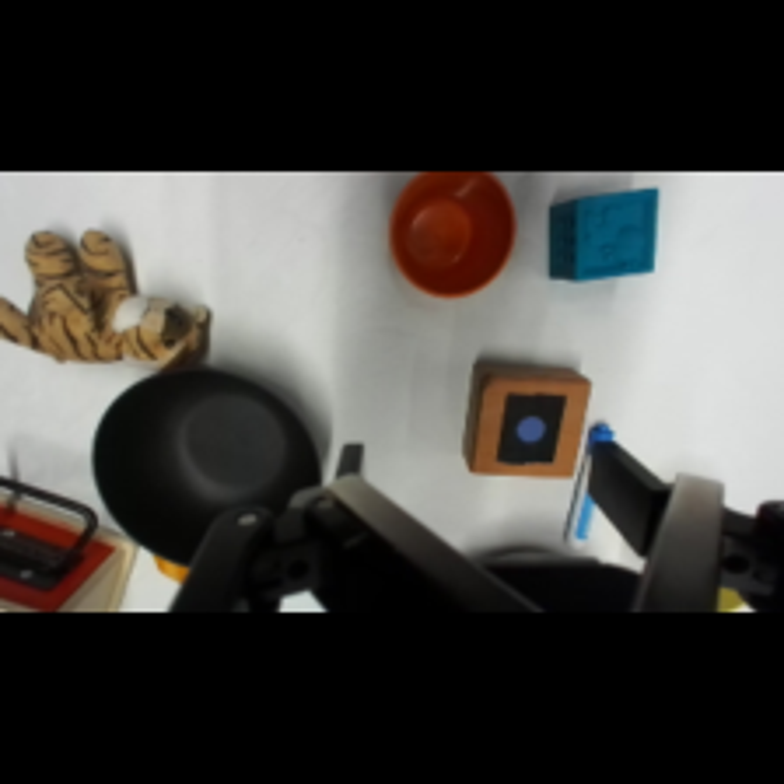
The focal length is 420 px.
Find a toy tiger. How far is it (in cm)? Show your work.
Location: (96, 313)
Opposite edges: (102, 363), (109, 237)
Span in the image = sqrt((109 - 102)**2 + (363 - 237)**2) = 126 px
Real span ~ 9.6 cm
Distance = focal length * real span / span in the image = 420 * 9.6 / 126 = 32.0 cm
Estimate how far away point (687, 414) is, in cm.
38.7
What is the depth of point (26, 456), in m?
0.39
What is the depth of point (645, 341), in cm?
36.7
